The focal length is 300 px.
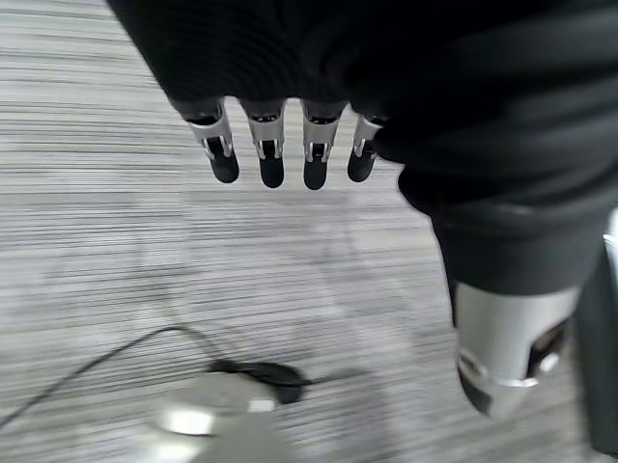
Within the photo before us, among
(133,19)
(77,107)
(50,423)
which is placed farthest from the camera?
(77,107)

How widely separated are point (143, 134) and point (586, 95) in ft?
2.376

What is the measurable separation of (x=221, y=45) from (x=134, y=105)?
0.711m

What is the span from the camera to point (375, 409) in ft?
2.189

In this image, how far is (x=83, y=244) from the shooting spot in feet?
1.820

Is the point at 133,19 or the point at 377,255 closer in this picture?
the point at 133,19

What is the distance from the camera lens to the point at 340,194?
71.7cm

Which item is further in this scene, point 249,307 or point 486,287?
point 249,307

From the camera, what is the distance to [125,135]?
60.6 centimetres

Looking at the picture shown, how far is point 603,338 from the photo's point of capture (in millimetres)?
707

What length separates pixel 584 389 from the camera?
78.9 cm

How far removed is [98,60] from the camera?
0.616 m

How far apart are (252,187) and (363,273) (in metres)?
0.316

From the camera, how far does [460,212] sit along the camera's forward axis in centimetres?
5.4

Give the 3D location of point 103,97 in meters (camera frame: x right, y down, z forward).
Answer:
(-0.425, -0.300, 0.607)

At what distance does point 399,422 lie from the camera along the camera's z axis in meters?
0.680

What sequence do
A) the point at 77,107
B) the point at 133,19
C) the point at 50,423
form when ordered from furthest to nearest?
1. the point at 77,107
2. the point at 50,423
3. the point at 133,19

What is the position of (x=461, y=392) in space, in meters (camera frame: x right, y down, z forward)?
(0.349, 0.349, 0.734)

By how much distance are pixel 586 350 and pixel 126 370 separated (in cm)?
104.7

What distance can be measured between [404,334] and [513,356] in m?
0.691

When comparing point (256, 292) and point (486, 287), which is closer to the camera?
point (486, 287)

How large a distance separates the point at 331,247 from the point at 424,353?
1.102 ft

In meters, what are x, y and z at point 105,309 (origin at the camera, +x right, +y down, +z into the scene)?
(-0.381, 0.111, 0.550)
